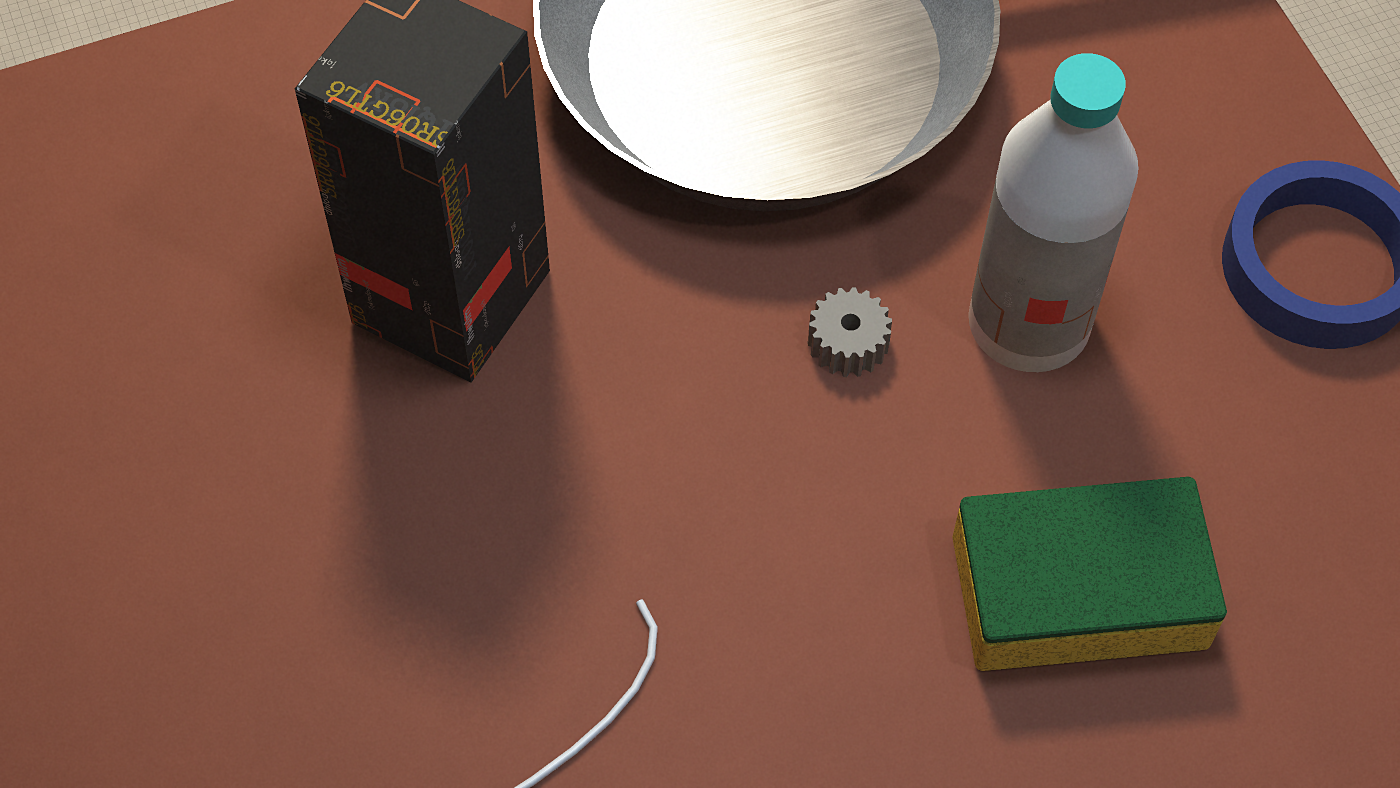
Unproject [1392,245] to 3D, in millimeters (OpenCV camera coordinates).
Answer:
(348, -75, 1143)

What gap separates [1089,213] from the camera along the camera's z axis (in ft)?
3.267

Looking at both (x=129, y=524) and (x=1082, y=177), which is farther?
(x=129, y=524)

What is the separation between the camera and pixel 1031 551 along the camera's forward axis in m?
1.022

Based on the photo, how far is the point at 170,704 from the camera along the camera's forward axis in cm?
102.5

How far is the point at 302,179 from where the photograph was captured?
45.95 inches

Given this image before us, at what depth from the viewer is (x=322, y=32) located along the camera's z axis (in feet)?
3.984

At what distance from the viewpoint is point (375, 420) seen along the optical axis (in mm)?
1098

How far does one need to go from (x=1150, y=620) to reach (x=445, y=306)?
35.0 cm

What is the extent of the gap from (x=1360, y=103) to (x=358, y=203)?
1.591 m

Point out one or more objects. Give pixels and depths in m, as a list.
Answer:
- gear [849, 332]: 1.102 m
- box [429, 175]: 0.959 m

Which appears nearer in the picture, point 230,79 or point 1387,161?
point 230,79

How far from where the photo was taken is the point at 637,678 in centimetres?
102.8

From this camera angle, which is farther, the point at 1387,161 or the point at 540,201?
the point at 1387,161

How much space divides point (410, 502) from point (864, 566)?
216 millimetres

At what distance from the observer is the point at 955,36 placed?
3.918ft

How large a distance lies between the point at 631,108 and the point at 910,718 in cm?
36.1

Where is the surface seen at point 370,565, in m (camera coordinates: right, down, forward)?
(-0.154, 0.080, 1.059)
